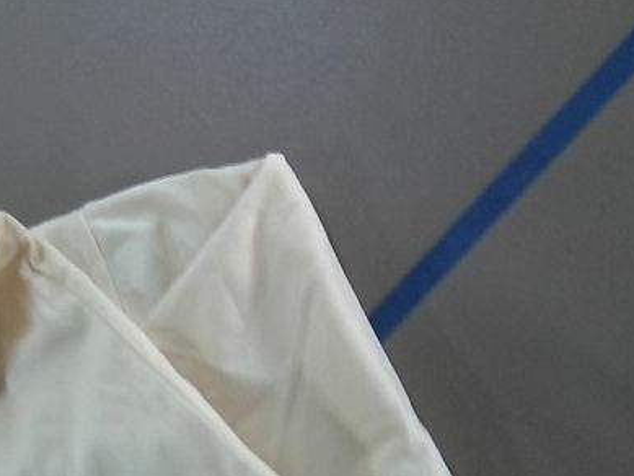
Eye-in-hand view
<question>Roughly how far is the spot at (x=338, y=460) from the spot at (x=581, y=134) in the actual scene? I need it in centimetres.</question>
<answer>13 cm</answer>
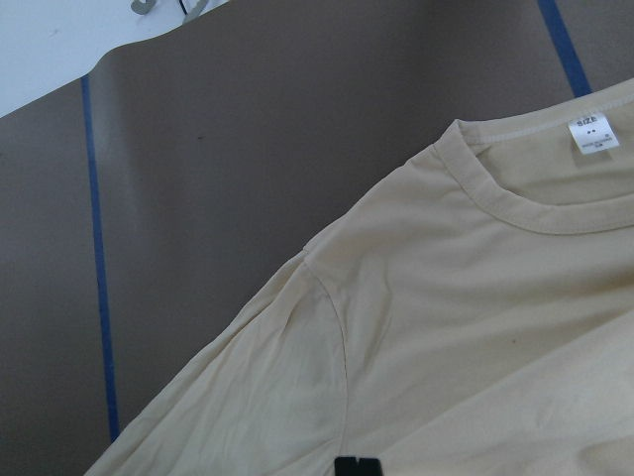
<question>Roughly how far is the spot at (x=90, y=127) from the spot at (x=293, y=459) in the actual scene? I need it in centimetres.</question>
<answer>35 cm</answer>
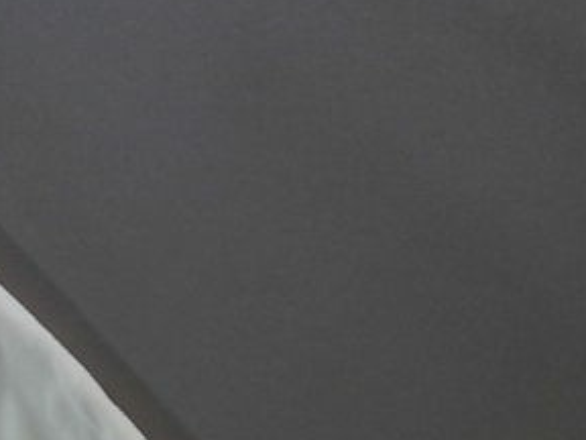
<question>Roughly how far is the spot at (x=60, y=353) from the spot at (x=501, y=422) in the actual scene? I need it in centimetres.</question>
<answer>10 cm</answer>
